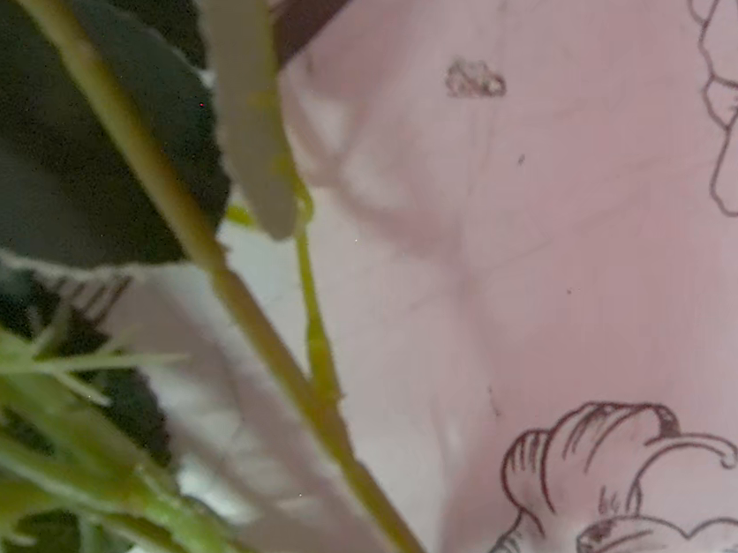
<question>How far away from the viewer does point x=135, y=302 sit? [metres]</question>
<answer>0.100 m</answer>
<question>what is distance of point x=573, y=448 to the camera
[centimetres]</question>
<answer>9.2 cm</answer>
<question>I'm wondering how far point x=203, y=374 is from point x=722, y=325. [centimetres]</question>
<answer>8.1 cm</answer>
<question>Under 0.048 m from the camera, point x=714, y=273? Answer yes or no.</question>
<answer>no</answer>
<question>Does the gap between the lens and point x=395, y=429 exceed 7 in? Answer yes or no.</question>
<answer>no</answer>
